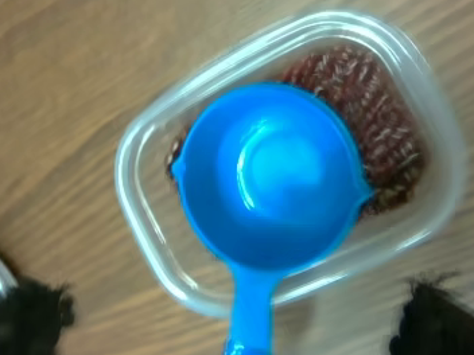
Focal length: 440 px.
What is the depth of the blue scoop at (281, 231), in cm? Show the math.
Real size: about 7.2 cm
Edges: (208, 247), (357, 215)
Apparent size = sqrt((357 - 208)^2 + (247 - 215)^2) = 152 px
Depth = focal length * real size / apparent size = 440 * 7.2 / 152 = 20.8 cm
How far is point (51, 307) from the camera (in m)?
0.088
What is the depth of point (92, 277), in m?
0.318
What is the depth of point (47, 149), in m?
0.321
